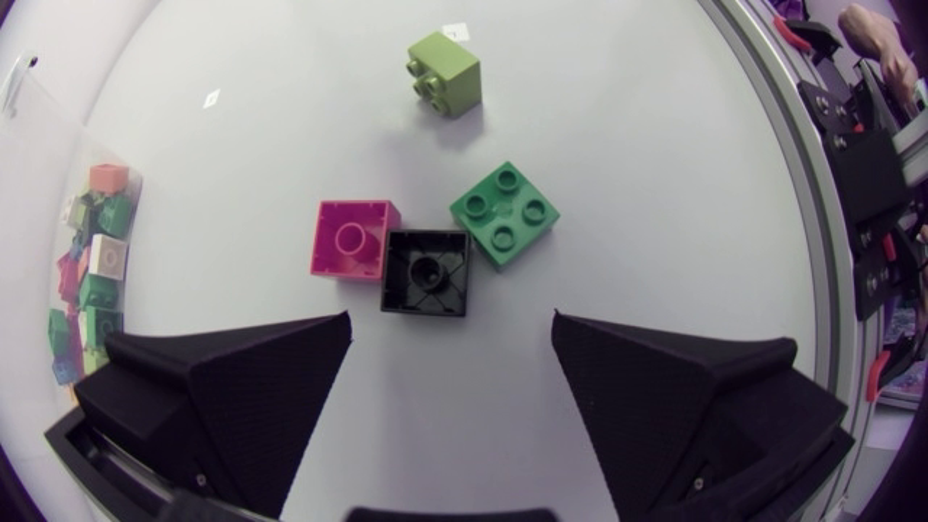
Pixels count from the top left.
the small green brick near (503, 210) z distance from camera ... 0.126 meters.
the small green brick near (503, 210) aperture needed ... 0.031 meters.
